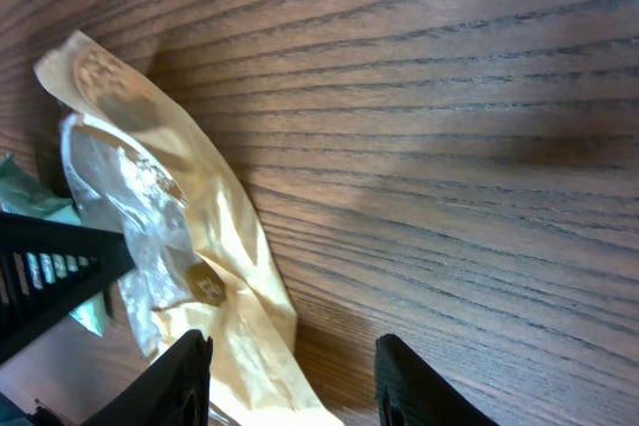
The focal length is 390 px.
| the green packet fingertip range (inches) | 8.5 |
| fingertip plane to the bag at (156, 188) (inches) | 3.3 |
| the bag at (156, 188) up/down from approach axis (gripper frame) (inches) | up: 0.4 |
